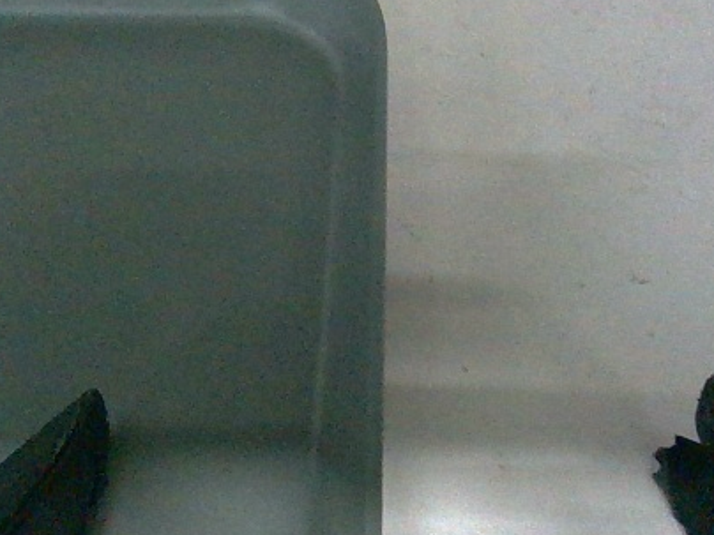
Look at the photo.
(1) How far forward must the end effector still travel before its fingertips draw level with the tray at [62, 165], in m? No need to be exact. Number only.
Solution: 0.05
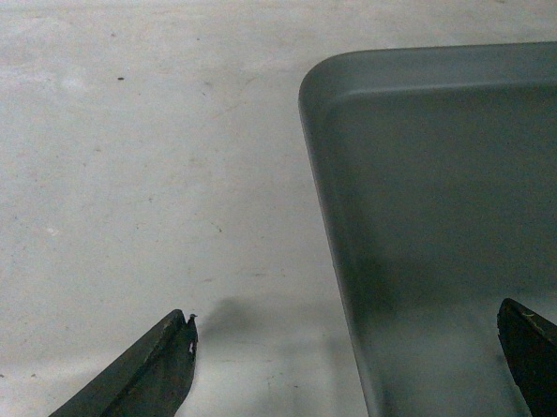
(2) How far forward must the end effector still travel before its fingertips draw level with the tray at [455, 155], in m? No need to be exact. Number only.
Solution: 0.07
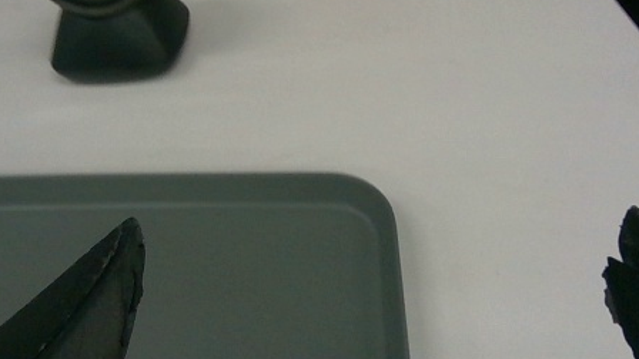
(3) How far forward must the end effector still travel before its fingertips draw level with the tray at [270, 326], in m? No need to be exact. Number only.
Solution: 0.10
